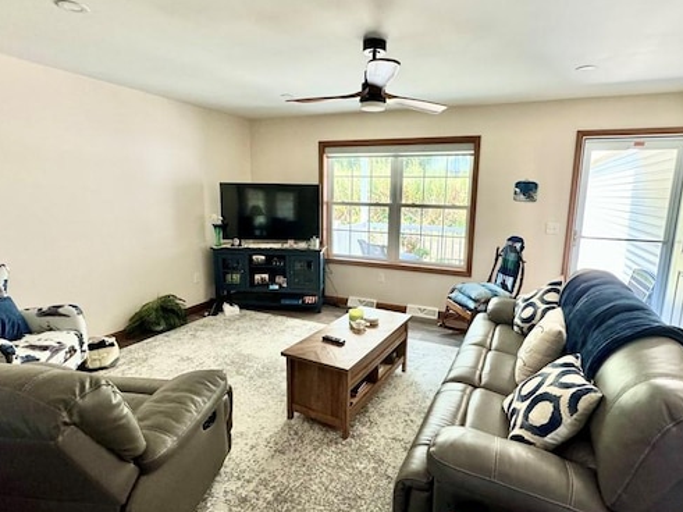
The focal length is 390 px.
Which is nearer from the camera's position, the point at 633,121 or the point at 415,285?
the point at 633,121

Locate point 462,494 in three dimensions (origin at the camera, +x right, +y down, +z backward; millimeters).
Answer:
(396, 775, -1221)

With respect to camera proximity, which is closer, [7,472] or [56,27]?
[7,472]

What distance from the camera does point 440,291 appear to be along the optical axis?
176 inches

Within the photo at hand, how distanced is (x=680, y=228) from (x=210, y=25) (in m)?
4.00

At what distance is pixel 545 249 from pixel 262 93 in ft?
10.8

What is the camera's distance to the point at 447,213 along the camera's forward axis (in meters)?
4.42

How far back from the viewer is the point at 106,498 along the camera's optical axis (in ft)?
4.07

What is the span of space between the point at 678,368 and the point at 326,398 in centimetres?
171

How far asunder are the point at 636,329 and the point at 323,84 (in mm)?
2984

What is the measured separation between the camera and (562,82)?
3.08 m

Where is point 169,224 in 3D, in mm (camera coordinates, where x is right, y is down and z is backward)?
(-1866, -338, -4379)

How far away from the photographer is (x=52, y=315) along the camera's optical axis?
2901 mm

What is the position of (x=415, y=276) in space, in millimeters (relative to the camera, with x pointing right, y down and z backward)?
(904, 248, -4600)

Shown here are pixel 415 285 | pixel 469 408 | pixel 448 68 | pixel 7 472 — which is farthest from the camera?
pixel 415 285

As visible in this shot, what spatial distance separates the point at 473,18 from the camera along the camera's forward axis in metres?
2.01

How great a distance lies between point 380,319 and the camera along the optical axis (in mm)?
2940

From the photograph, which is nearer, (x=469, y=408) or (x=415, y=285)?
(x=469, y=408)

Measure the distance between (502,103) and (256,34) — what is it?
8.76 feet

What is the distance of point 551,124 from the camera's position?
373 cm

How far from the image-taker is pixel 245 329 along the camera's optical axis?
4093 millimetres

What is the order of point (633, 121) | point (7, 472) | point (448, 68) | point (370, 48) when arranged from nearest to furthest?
1. point (7, 472)
2. point (370, 48)
3. point (448, 68)
4. point (633, 121)

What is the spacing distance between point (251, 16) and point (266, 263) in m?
3.02
